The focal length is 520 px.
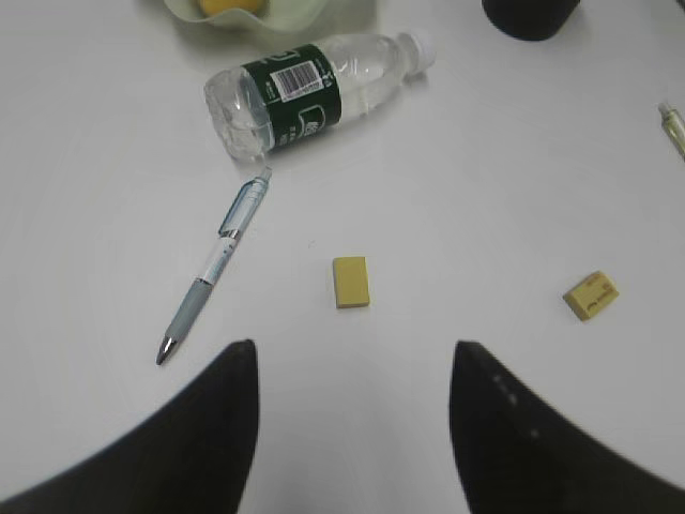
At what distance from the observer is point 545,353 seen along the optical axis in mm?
359

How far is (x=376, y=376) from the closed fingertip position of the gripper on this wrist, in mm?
224

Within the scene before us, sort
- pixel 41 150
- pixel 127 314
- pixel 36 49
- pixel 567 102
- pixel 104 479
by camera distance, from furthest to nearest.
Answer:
1. pixel 567 102
2. pixel 36 49
3. pixel 41 150
4. pixel 127 314
5. pixel 104 479

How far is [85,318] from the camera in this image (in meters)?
0.323

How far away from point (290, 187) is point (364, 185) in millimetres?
54

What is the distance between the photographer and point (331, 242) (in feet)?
1.201

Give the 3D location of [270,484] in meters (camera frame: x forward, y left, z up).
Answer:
(0.304, 0.041, -0.141)

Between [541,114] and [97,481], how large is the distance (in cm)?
43.9

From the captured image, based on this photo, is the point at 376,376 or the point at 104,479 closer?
the point at 104,479

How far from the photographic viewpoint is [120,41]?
40.4 centimetres

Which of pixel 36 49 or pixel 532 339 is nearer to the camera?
pixel 532 339

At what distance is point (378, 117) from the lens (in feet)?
1.354

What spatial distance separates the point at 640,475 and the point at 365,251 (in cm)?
30.0

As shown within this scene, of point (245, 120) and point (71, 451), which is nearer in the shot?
point (71, 451)

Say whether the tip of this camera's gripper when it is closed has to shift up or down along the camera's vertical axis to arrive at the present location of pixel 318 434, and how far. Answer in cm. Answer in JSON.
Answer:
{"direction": "down", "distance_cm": 8.6}

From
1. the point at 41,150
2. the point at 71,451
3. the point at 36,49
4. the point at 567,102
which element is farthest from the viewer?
the point at 567,102

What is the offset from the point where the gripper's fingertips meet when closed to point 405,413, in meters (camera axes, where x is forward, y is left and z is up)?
(0.209, -0.037, -0.078)

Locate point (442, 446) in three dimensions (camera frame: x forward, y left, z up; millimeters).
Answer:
(326, -62, -128)

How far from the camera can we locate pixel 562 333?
1.202 ft

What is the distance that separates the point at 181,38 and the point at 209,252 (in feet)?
0.593

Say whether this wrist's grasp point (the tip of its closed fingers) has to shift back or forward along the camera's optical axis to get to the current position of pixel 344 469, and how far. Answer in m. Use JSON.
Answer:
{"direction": "forward", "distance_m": 0.192}

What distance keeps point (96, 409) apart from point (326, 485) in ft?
0.458

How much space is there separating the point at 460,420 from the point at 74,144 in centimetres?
34.6

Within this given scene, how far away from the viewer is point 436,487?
1.039ft

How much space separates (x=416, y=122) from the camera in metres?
0.416

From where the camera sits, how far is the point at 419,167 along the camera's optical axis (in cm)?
40.0

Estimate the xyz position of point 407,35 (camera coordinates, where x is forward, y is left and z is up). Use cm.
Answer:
(39.6, -4.9, 15.2)
